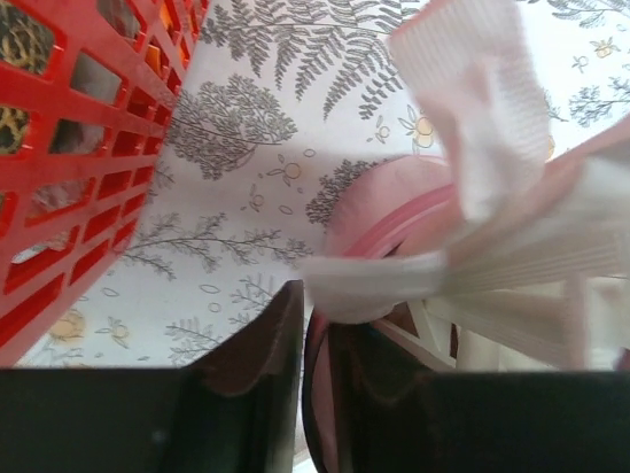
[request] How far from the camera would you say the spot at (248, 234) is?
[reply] 25.9 centimeters
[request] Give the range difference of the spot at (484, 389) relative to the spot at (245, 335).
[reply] -6.4 centimeters
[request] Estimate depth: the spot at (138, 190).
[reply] 21.4 centimeters
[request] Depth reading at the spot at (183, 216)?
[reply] 25.5 centimeters
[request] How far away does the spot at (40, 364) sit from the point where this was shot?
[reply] 25.6 centimeters
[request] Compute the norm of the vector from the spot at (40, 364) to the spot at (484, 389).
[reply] 28.8 centimeters
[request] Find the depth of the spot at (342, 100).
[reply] 25.6 centimeters
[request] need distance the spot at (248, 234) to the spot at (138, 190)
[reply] 6.8 centimeters
